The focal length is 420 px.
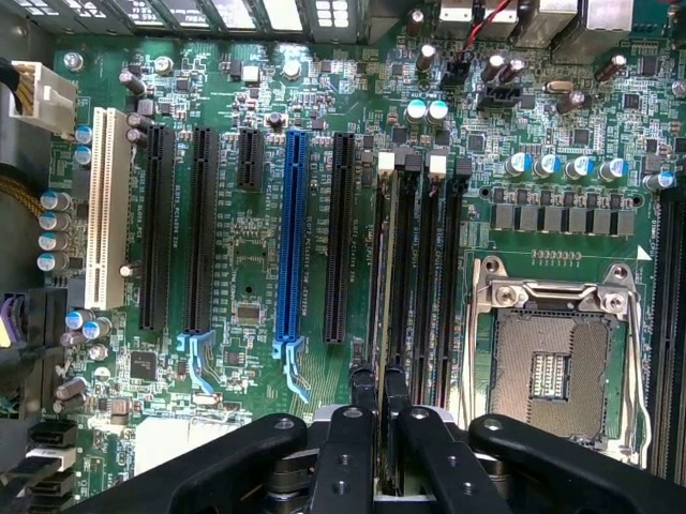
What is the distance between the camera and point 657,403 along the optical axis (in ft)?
0.601

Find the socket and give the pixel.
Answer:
(553, 363)

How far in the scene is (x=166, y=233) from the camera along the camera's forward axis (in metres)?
0.189

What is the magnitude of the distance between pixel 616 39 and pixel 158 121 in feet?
0.637

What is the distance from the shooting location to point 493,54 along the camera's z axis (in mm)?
185

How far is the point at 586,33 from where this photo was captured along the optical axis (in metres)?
0.159

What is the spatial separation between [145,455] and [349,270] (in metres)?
0.121

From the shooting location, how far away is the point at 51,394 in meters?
0.188

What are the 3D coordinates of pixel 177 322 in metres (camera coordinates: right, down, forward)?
(-0.075, 0.028, 0.192)

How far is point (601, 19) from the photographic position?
0.509 feet

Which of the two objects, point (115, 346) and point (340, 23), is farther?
point (115, 346)

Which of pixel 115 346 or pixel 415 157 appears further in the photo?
pixel 115 346

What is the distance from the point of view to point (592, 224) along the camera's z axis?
17.9 cm

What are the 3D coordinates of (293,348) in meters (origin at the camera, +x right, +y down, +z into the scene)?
(-0.021, 0.037, 0.179)

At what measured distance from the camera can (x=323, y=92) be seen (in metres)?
0.188

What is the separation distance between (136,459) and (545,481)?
169 mm

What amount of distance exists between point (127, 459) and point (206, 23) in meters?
0.199

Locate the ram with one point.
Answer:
(390, 268)
